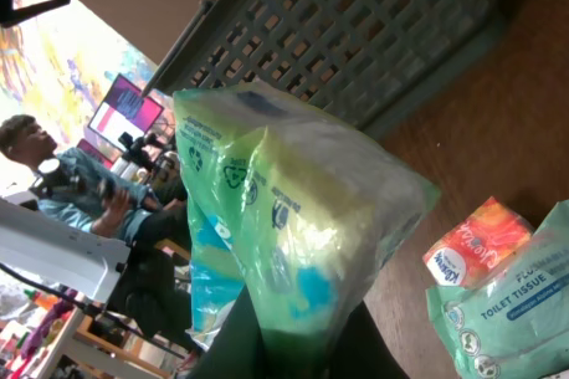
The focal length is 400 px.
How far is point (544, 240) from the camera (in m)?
0.231
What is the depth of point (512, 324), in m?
0.218
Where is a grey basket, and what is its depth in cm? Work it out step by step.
Pixel: (349, 8)
Edge pixels: (194, 31), (482, 31)
Span in the image = 482 − 194 = 288 px
True span ≈ 33.2 cm
Distance from the camera = focal length × true span ÷ span in the image = 400 × 33.2 ÷ 288 = 46.1 cm
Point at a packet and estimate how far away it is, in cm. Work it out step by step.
Pixel: (490, 235)
Edge pixels: (436, 279), (515, 214)
Span in the image = √((515 − 436)² + (279 − 214)²) = 102 px
True span ≈ 7.3 cm
Distance from the camera = focal length × true span ÷ span in the image = 400 × 7.3 ÷ 102 = 28.6 cm
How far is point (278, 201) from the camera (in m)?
0.071
